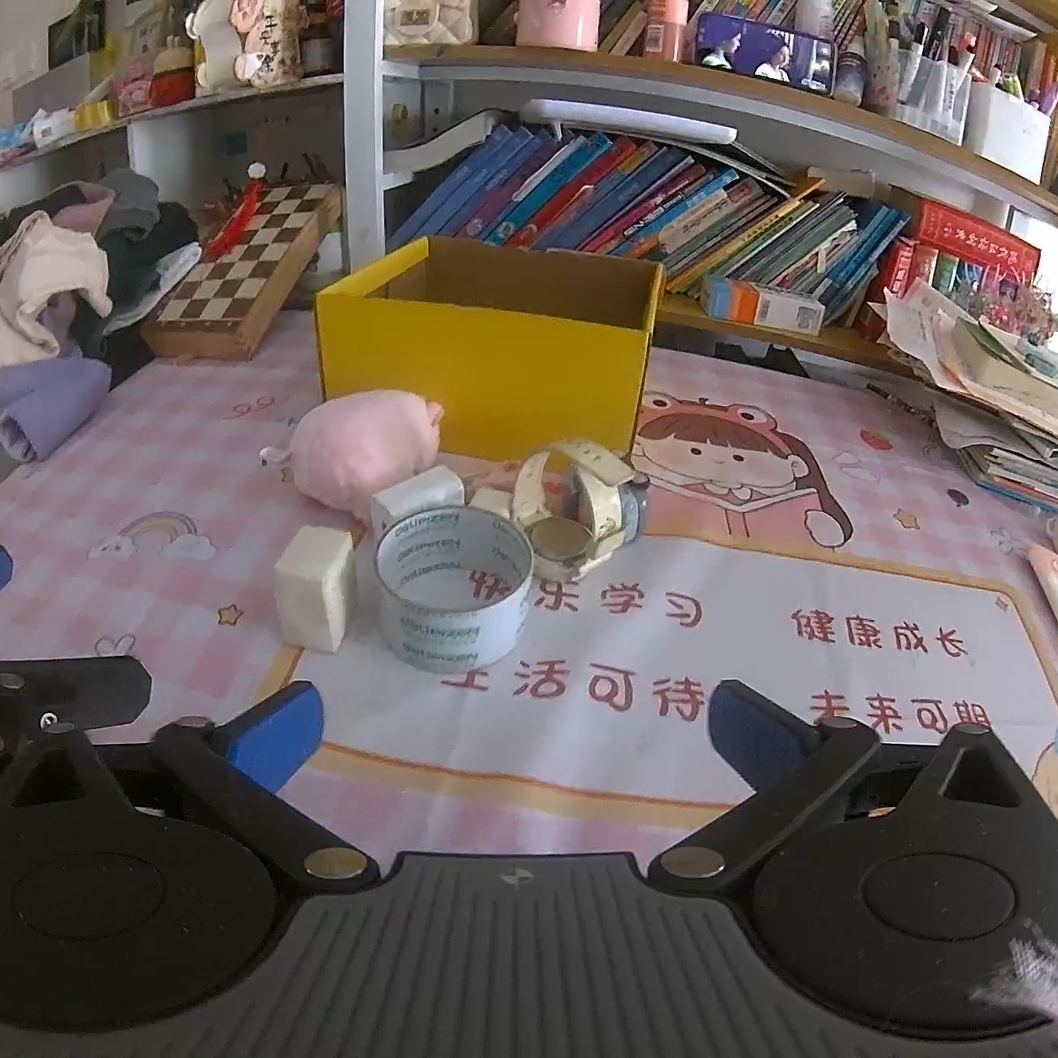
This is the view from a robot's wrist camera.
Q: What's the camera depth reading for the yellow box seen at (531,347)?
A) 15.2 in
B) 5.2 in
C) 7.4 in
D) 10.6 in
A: A) 15.2 in
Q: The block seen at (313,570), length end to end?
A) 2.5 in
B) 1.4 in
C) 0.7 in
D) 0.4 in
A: A) 2.5 in
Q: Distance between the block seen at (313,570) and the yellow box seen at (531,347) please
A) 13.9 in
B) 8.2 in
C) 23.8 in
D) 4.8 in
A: B) 8.2 in
